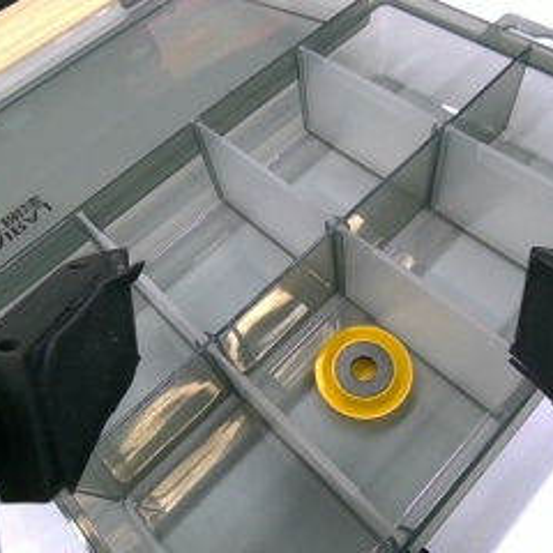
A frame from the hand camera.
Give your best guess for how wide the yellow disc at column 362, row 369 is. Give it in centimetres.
3.0 cm.
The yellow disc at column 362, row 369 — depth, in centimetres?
15.7 cm.
